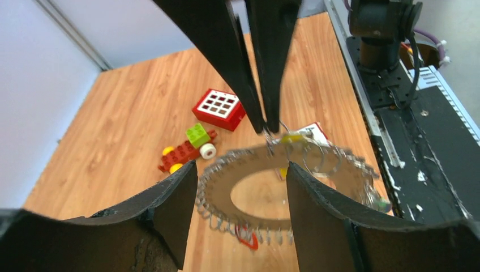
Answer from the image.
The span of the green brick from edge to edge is 3.2 cm.
